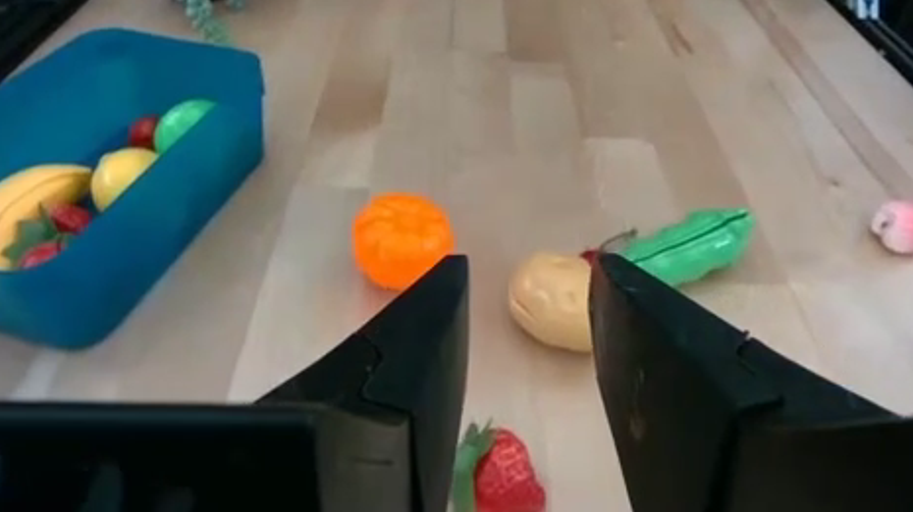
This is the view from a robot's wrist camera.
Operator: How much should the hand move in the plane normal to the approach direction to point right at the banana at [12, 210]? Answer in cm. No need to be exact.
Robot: The sideways and vertical offset from the gripper's axis to the banana at [12, 210] is 25 cm to the left and 7 cm down.
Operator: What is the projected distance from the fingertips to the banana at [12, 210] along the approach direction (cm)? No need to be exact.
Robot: To be level with the banana at [12, 210], the gripper must still advance 20 cm.
